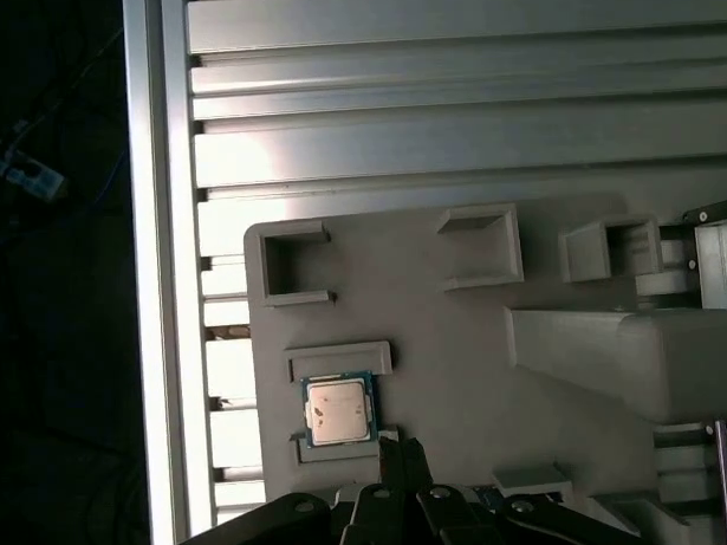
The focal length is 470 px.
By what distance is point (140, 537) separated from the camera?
1064 millimetres

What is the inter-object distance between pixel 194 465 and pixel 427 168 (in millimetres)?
213

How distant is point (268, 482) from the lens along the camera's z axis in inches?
10.08

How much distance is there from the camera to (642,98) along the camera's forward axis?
0.892 feet

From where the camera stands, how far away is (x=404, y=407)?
0.254 m

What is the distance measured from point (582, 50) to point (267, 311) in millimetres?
236

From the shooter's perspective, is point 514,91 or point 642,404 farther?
point 514,91

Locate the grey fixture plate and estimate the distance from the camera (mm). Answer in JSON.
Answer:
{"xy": [463, 348], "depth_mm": 256}

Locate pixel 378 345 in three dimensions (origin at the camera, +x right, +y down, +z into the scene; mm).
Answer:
(8, 38, 245)

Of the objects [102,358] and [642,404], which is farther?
[102,358]

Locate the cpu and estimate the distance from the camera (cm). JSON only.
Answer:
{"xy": [339, 410], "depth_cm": 24.1}

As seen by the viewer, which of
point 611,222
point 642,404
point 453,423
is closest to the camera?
point 642,404

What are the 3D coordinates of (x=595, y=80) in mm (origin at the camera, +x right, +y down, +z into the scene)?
(135, -112, 273)

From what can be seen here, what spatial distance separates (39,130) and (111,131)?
17.0cm

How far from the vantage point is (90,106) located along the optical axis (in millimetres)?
1116

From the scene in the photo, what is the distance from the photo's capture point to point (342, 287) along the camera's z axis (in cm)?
25.8

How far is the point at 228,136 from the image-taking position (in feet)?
0.890

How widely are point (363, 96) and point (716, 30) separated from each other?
8.28 inches

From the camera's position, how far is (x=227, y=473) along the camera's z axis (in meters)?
0.261
